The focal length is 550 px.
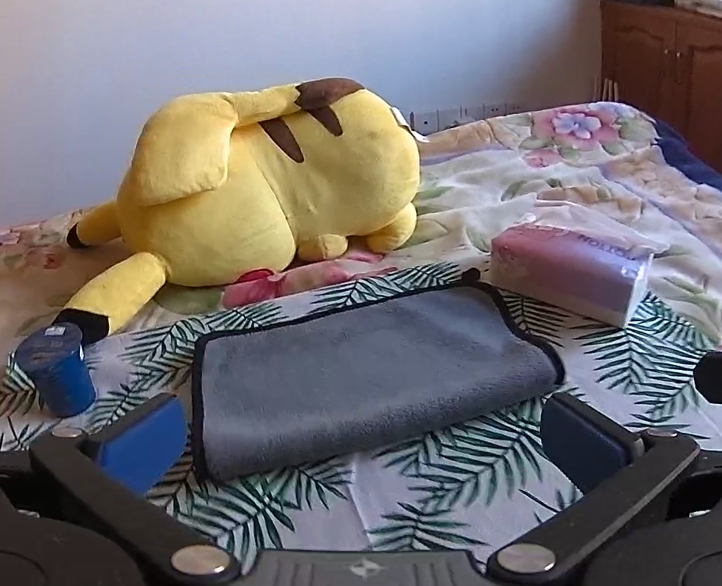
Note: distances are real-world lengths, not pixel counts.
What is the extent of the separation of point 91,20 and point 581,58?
1627mm

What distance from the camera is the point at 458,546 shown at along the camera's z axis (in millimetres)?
323

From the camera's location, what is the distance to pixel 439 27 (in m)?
1.583

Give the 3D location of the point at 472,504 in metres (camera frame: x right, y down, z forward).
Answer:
(0.075, 0.143, 0.349)

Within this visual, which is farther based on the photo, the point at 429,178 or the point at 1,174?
the point at 1,174

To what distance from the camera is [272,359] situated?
0.489 metres

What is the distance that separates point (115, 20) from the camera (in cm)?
133.0

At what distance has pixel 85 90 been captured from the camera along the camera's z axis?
1.408m

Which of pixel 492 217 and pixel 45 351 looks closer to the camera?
pixel 45 351

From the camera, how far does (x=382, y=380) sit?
1.466 ft

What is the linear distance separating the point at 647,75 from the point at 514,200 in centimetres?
119.8

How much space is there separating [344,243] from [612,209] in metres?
0.393

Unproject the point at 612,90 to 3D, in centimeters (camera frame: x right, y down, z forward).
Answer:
(87.8, -70.0, 168.8)

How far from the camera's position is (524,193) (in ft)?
2.678

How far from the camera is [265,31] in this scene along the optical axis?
1.470 m

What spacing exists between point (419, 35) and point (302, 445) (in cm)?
151.9

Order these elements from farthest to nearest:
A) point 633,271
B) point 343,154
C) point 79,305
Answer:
point 343,154 → point 79,305 → point 633,271

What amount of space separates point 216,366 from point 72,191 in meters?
1.379

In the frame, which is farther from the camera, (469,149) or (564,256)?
(469,149)

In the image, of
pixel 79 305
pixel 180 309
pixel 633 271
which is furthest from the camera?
pixel 180 309

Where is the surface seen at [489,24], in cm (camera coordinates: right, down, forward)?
(41.8, -87.1, 160.6)

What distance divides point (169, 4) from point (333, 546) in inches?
59.65

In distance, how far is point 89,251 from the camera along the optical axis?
754 millimetres
